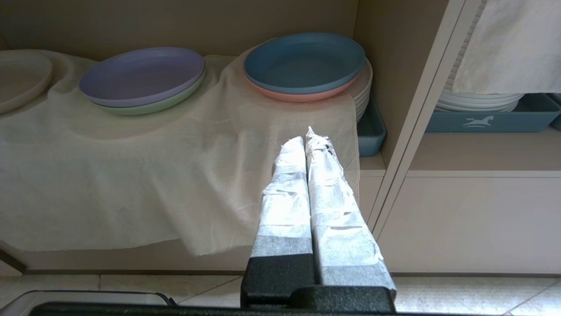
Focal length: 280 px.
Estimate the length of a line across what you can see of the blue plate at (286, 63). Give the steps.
True size ≈ 18.9 cm
Endpoints: (244, 63), (363, 63)
Apparent size = 363 - 244 = 119 px
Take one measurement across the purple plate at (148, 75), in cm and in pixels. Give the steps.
True size ≈ 18.7 cm
Endpoints: (80, 89), (204, 64)
Apparent size = √((204 - 80)² + (89 - 64)²) = 126 px
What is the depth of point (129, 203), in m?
0.45
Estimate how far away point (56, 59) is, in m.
0.52
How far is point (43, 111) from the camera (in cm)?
43.6
